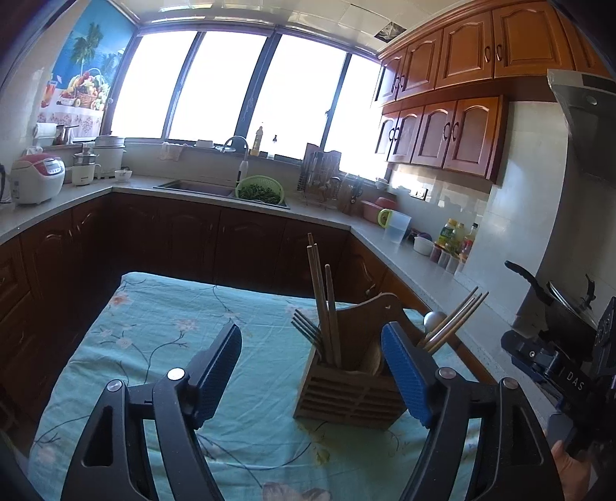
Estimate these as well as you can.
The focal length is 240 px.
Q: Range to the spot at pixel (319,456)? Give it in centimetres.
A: about 23.7cm
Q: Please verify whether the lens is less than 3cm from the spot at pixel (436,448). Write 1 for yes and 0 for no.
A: 0
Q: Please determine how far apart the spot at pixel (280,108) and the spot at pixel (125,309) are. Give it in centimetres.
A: about 202.3cm
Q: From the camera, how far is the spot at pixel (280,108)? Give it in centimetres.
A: about 176.7cm
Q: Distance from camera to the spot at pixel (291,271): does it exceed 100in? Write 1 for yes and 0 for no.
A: 0
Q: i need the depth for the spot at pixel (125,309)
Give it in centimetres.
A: about 36.5cm
